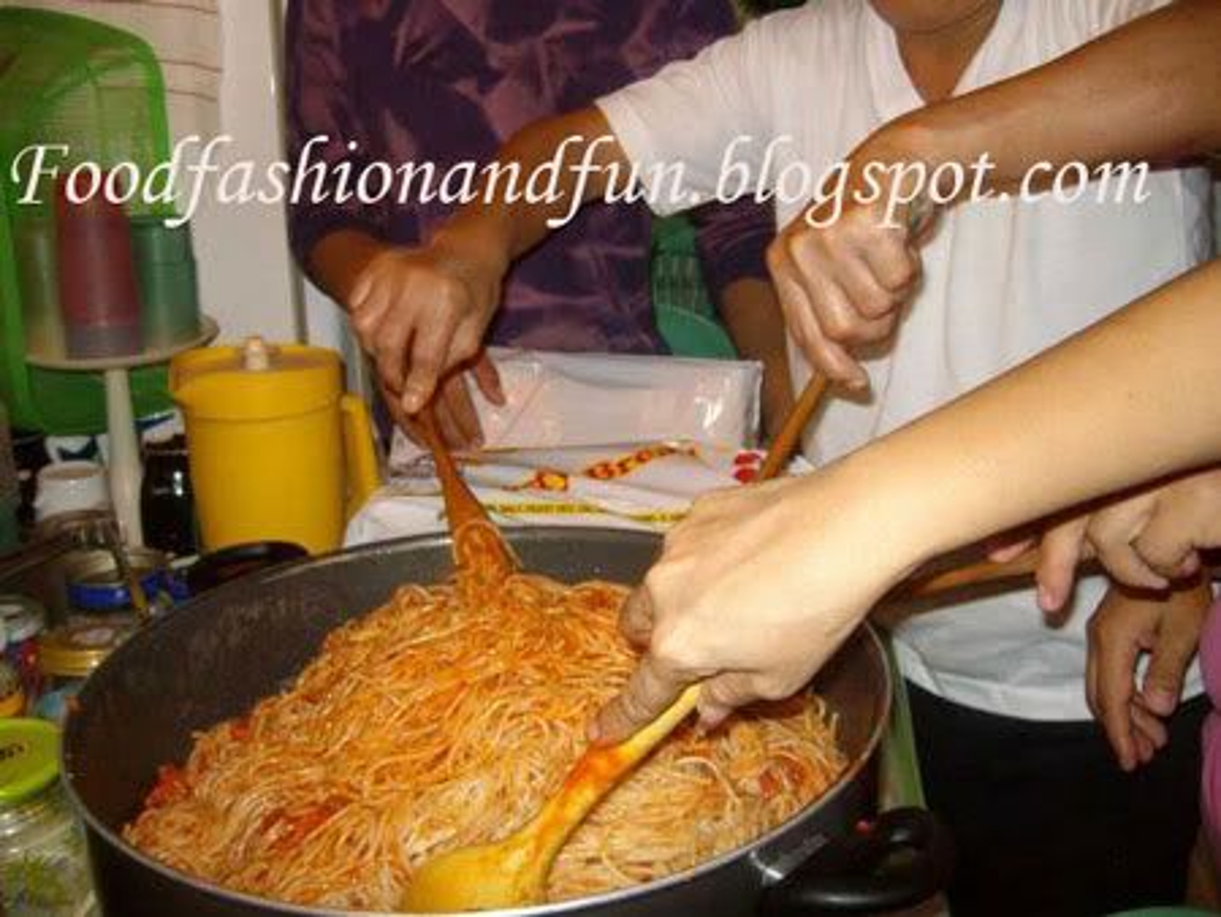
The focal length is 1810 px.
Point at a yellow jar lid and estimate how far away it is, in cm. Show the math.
Pixel: (256, 381)
Opposite edges: (172, 383), (340, 378)
Span in the image = √((340 - 172)² + (383 - 378)²) = 168 px
Actual span ≈ 14.5 cm
Depth = focal length × actual span / span in the image = 1810 × 14.5 / 168 = 156.2 cm
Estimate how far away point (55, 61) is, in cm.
183.9
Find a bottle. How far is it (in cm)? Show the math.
Pixel: (169, 497)
Opposite edges: (164, 440), (172, 554)
Span in the image = √((172 - 164)² + (554 - 440)²) = 114 px
Actual span ≈ 10.7 cm
Depth = focal length × actual span / span in the image = 1810 × 10.7 / 114 = 169.9 cm
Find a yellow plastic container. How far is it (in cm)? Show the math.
Pixel: (272, 443)
Opposite edges: (218, 348), (332, 549)
Span in the image = √((332 - 218)² + (549 - 348)²) = 231 px
Actual span ≈ 20.1 cm
Depth = focal length × actual span / span in the image = 1810 × 20.1 / 231 = 157.5 cm
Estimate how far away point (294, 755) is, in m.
1.305
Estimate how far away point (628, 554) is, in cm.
141.1
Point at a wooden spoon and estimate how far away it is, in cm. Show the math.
Pixel: (465, 511)
Opposite edges: (421, 411), (495, 576)
Span in the image = √((495 - 421)² + (576 - 411)²) = 181 px
Actual span ≈ 13.8 cm
Depth = focal length × actual span / span in the image = 1810 × 13.8 / 181 = 138.0 cm
